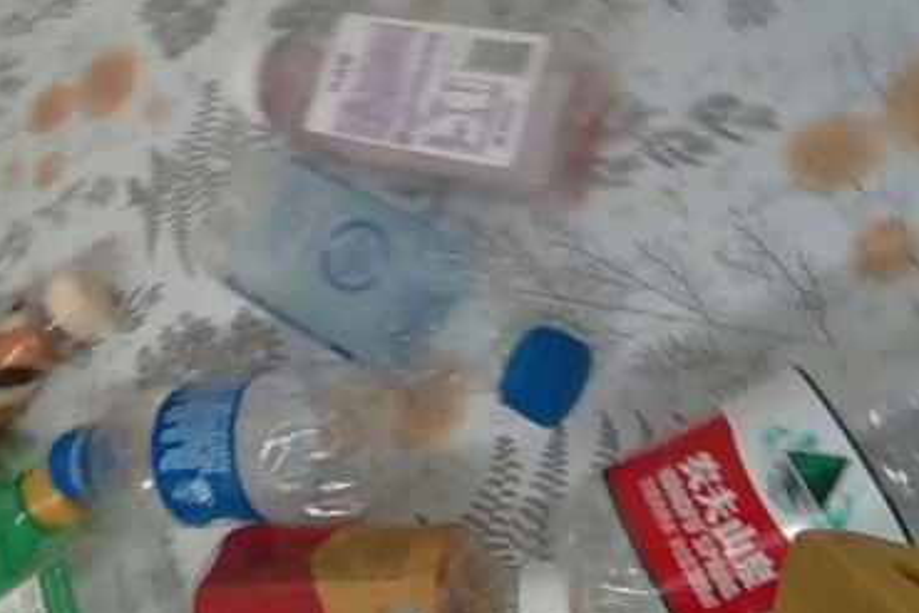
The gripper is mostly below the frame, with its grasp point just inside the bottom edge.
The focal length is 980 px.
Input: How far left/right must the TCP travel to sit in line with the plastic bottles located at (271, 445), in centimetres? Round it.
Output: left: 4
